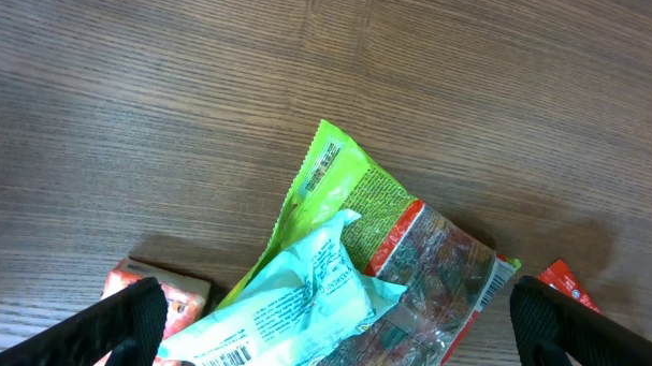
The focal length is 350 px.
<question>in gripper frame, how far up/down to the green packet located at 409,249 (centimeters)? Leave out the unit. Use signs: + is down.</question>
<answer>6.8</answer>
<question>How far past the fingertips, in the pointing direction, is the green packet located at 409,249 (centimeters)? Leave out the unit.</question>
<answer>10.7</answer>
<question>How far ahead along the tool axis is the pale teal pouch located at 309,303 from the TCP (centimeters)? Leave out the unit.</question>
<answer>6.1</answer>
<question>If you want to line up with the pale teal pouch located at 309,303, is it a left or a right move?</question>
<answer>left</answer>
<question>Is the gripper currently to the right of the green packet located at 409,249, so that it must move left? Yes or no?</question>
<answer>no</answer>
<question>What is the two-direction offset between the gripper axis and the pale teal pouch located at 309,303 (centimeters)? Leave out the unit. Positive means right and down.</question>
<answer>-1.5, 6.7</answer>
